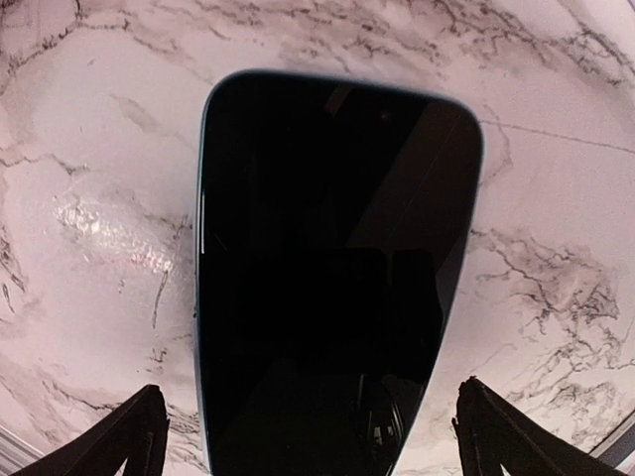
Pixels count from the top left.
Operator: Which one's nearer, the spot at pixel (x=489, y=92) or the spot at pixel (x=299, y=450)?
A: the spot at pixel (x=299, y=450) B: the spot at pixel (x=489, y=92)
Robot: B
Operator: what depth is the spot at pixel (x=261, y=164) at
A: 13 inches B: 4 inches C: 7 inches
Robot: B
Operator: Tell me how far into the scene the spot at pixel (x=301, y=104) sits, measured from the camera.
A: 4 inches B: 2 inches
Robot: A
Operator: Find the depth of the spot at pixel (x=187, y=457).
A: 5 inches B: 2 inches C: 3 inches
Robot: A
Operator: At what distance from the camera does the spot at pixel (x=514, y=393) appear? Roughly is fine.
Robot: 5 inches.
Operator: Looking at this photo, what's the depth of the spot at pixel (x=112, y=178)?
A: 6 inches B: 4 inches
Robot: B
